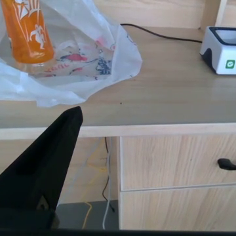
more remote of point x=92, y=30 and the drawers at x=170, y=160 ... Point x=92, y=30.
point-to-point distance point x=10, y=110–the drawers at x=170, y=160 ... 24.3 cm.
point x=10, y=110 distance from viewpoint ... 32.6 cm.
point x=127, y=181 depth (from camera) ... 36.3 cm.
camera depth of point x=30, y=223 ... 6.6 cm.
distant one of point x=156, y=192, point x=3, y=185 ... Point x=156, y=192.
